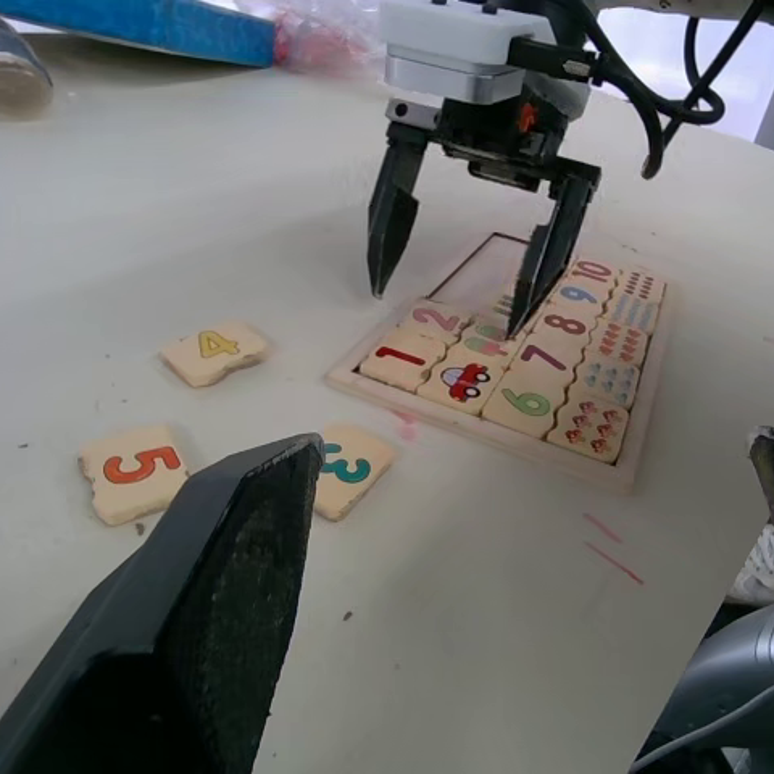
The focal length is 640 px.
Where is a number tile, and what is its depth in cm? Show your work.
Location: (226, 347)
Edge pixels: (175, 371), (258, 332)
Apparent size = sqrt((258 - 175)^2 + (371 - 332)^2) = 92 px
Actual size ≈ 3.8 cm
Distance = focal length * actual size / apparent size = 640 * 3.8 / 92 = 26.4 cm
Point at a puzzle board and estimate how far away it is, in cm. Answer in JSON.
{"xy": [560, 395], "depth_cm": 27.0}
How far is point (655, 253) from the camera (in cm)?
42.9
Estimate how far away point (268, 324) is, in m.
0.281
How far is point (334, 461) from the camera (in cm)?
21.7
